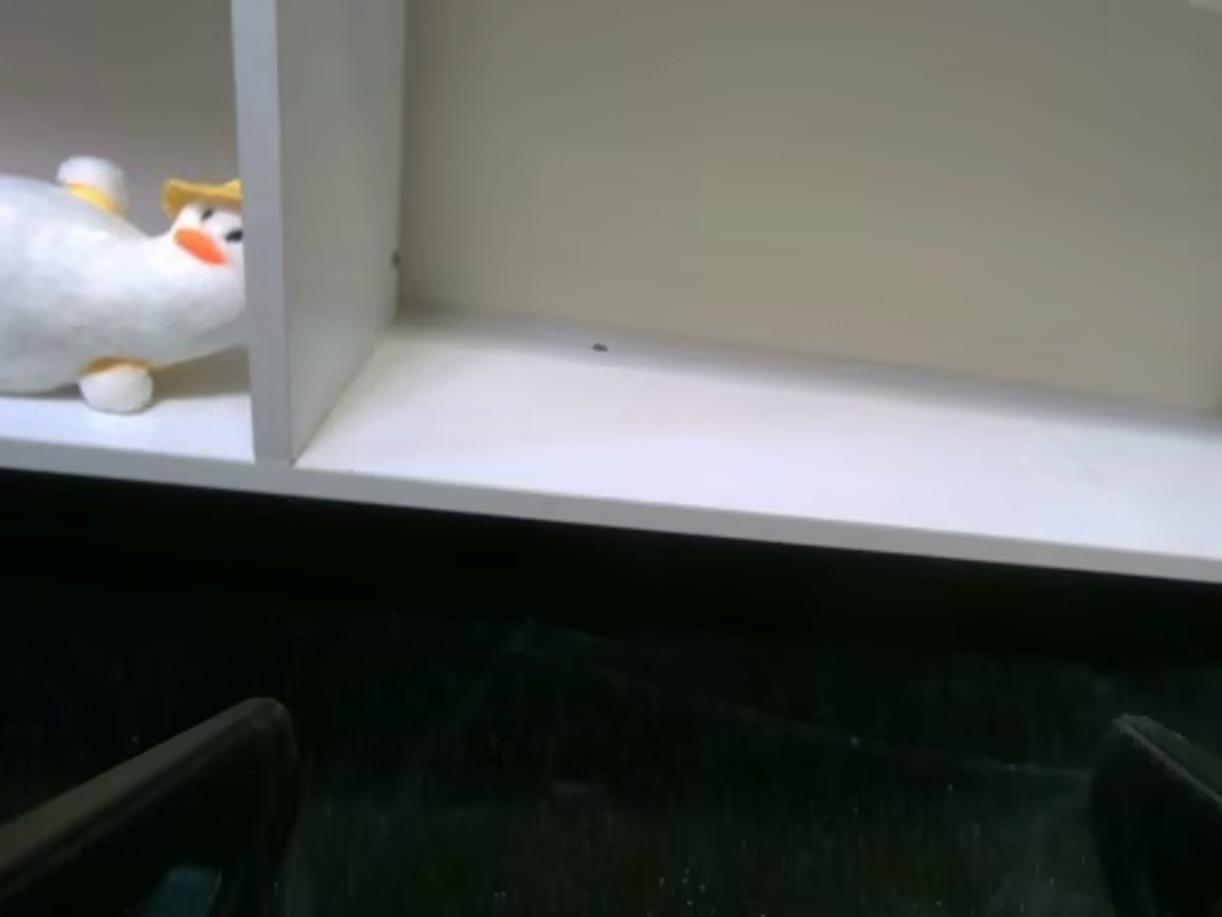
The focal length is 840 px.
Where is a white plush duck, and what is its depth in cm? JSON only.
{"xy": [57, 301], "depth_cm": 27.7}
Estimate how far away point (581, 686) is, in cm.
35.2
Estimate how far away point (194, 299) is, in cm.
28.8
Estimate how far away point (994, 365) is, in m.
0.518
